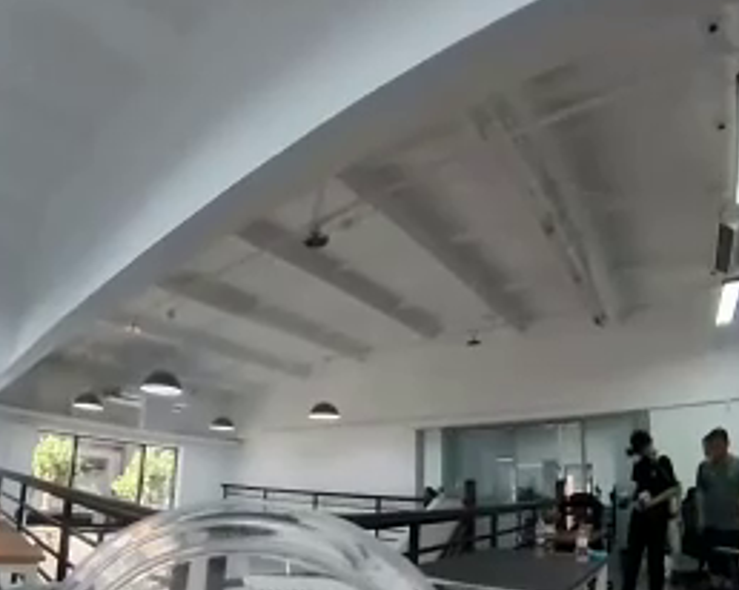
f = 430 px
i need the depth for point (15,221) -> Estimated at 12.3 ft.
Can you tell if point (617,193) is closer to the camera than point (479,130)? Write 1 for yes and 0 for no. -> 0
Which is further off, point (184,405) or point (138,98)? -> Point (184,405) is further away.
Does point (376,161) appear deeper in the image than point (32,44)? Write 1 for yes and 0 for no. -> 1
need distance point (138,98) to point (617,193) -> The distance is about 12.3 ft.
